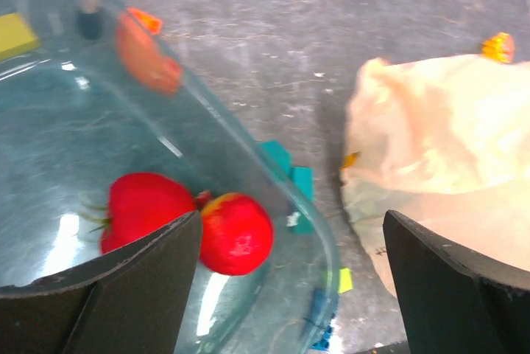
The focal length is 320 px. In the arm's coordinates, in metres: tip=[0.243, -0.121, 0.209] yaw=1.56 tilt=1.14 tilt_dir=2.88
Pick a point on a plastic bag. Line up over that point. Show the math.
Plastic bag: pixel (474, 130)
Where the gripper would land: (217, 227)
Offset right in the image ~ 0.158 m
Offset up in the image ~ 0.071 m
Image right, in the arm's axes = (cos(yaw), sin(yaw)) = (cos(1.56), sin(1.56)) = (0.011, 1.000)
Image up, in the arm's axes = (-sin(yaw), cos(yaw)) = (-1.000, 0.011)
Move = offset right * image right + offset up * image up = 0.158 * (0.011, 1.000) + 0.071 * (-1.000, 0.011) = (-0.069, 0.159) m
Target = tip + move = (0.243, -0.121) + (-0.069, 0.159) = (0.174, 0.038) m
Distance to move = sqrt((-0.069)**2 + 0.159**2) = 0.173 m
Lined up before the move (within 0.02 m)? 0.173 >= 0.02, so no
